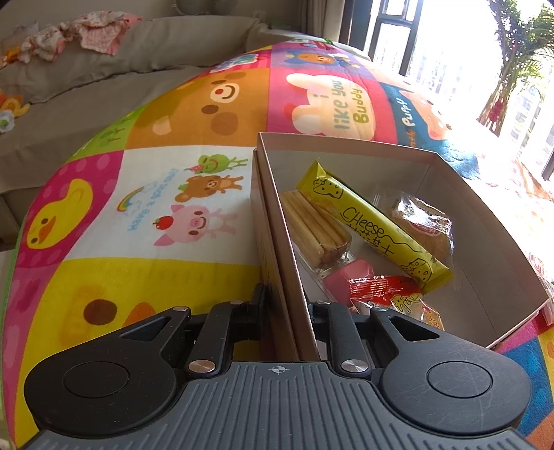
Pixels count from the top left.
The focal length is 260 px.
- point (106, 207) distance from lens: 0.259 m
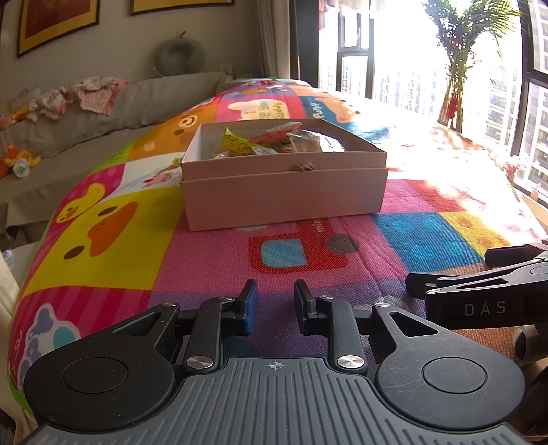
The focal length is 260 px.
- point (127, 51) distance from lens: 1.127 m
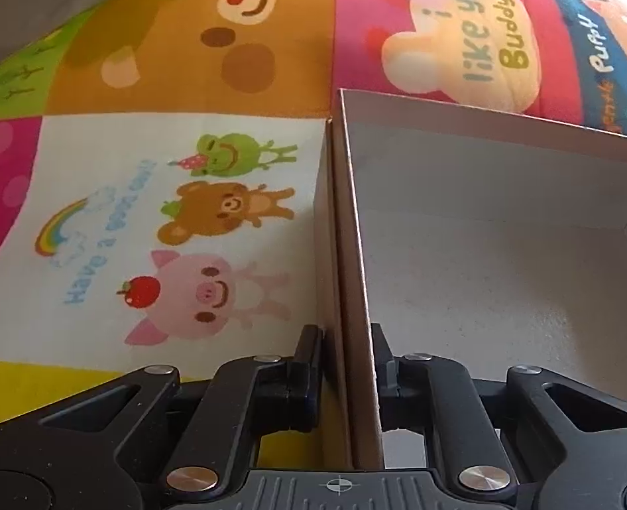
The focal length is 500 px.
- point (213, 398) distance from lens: 0.084 m
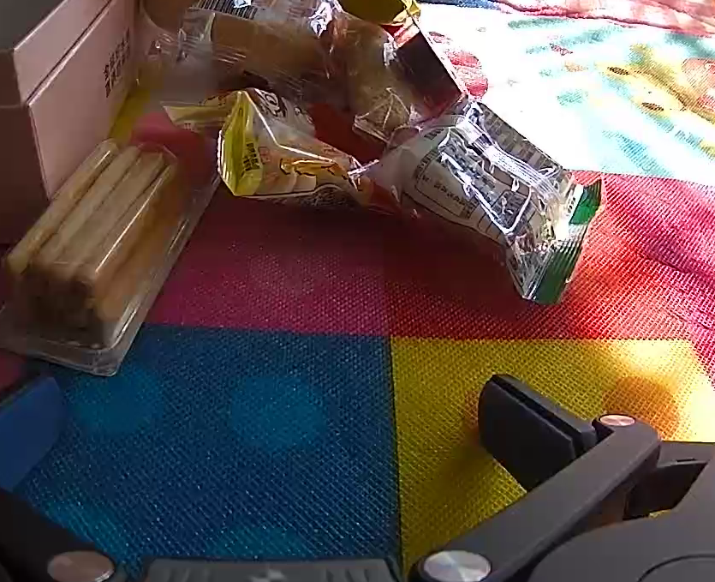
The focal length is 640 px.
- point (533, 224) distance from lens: 0.194 m
